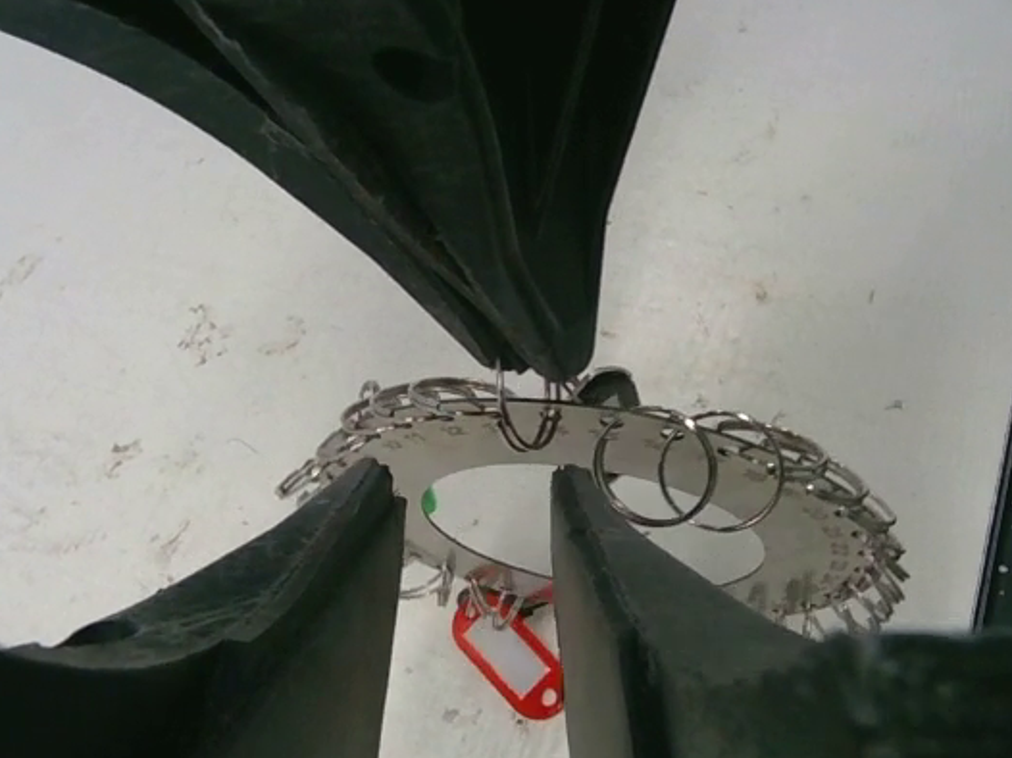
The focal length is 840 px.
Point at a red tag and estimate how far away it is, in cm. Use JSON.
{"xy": [510, 656], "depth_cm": 29.8}
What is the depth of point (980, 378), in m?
0.309
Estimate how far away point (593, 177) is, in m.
0.132
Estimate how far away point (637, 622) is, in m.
0.077
